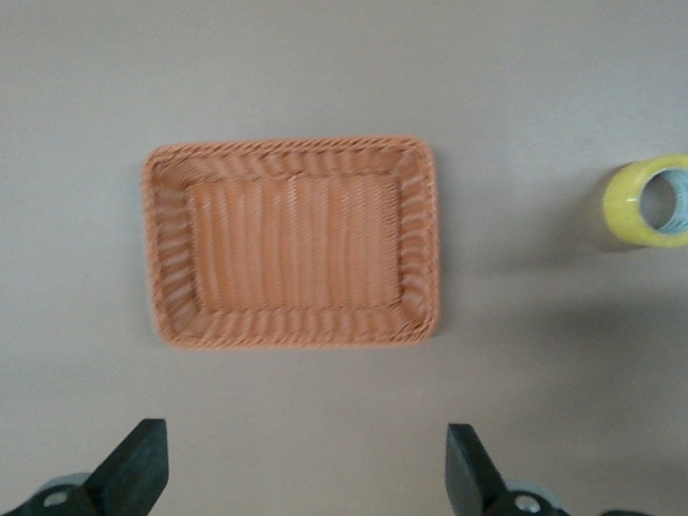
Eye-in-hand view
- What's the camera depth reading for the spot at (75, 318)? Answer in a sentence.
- The distance between the lens and the spot at (75, 318) is 63.2 cm.
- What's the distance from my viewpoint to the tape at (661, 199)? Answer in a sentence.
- By my estimate, the tape at (661, 199) is 61.4 cm from the camera.
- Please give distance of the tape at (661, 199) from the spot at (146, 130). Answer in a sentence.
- The direct distance between the tape at (661, 199) and the spot at (146, 130) works out to 66.9 cm.
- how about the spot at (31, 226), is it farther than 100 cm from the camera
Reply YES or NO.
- NO.
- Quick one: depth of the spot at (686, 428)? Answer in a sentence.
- The photo places the spot at (686, 428) at a depth of 63.2 cm.
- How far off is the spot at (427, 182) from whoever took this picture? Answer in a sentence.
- The range from the camera to the spot at (427, 182) is 55.1 cm.
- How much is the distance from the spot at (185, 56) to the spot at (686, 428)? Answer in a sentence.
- From the spot at (185, 56) to the spot at (686, 428) it is 81.8 cm.
